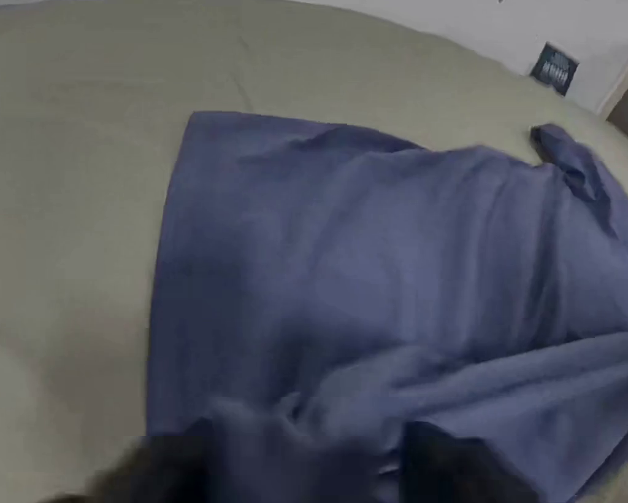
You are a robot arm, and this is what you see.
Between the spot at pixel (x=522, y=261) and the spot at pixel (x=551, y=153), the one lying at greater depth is the spot at pixel (x=551, y=153).
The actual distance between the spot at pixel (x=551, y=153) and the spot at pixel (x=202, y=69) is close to 45 cm.
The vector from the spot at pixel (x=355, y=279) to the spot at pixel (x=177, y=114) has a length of 21 cm.
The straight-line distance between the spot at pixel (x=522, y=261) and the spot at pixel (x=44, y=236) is 34 cm.
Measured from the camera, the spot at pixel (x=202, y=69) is 34 cm away.
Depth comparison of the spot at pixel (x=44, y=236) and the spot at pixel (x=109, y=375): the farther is the spot at pixel (x=44, y=236).
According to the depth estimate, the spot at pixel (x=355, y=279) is 20 cm from the camera.
